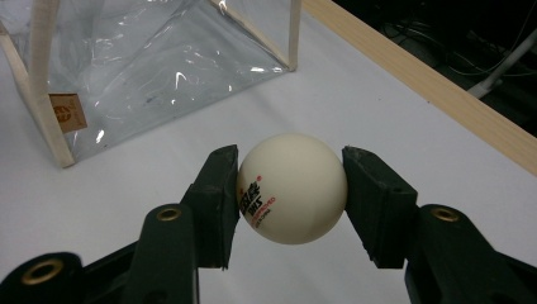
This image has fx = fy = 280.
1. Estimate, in the real 3D scene, the distance from the small tan label at pixel (67, 113) to the white ping-pong ball at pixel (291, 188).
21.2 centimetres
2. Does the white ping-pong ball at pixel (291, 188) fit in 2 centimetres of space side to side? Answer yes or no.
no
3. How far is the white ping-pong ball at pixel (291, 188) from me, looking through this camera?
7.3 centimetres
4. What depth would a depth sensor at the camera report for the small tan label at pixel (67, 113)?
20.8 centimetres
5. Report the longest visible dimension of the small tan label at pixel (67, 113).
3.0 centimetres
